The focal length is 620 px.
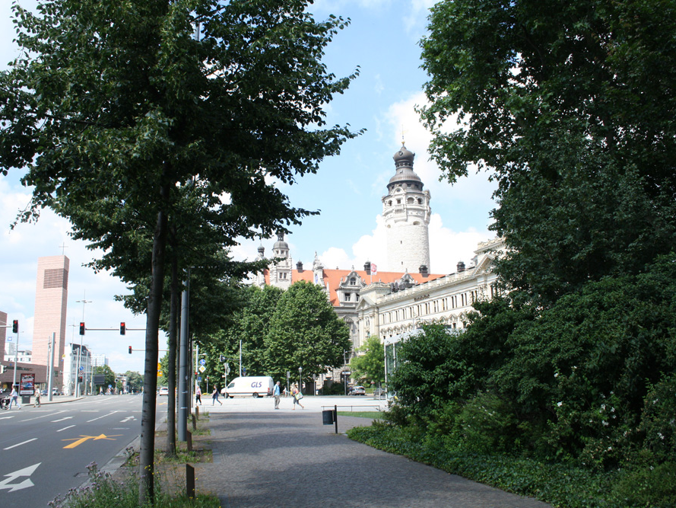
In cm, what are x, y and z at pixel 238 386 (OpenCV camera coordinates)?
(-1116, 1482, 6940)

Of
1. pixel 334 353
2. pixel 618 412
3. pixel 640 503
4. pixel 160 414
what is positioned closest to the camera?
pixel 640 503

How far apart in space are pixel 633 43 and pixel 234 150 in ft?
30.7

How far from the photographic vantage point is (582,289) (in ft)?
39.4

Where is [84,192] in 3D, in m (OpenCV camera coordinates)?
(-3.38, -0.82, 8.27)

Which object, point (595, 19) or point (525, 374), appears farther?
point (595, 19)

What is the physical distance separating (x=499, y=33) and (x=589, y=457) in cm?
1357

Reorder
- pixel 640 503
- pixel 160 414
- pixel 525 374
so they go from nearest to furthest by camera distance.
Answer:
1. pixel 640 503
2. pixel 525 374
3. pixel 160 414

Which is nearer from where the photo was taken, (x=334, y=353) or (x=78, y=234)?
(x=78, y=234)

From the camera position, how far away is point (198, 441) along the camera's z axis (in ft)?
57.5

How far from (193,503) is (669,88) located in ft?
41.0

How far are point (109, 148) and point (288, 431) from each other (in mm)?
16013

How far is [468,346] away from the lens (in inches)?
587

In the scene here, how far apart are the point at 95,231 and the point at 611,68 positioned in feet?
40.8

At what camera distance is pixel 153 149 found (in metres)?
7.43

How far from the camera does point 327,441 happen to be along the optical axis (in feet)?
57.1

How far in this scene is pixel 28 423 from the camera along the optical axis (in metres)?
28.3

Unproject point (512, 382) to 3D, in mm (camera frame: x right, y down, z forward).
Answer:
(3417, 2523, 12183)

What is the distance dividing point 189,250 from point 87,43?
5663 mm

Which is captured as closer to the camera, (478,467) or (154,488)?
(154,488)

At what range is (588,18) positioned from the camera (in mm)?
17382

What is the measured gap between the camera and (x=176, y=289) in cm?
1363

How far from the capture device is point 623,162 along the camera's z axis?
16.5m
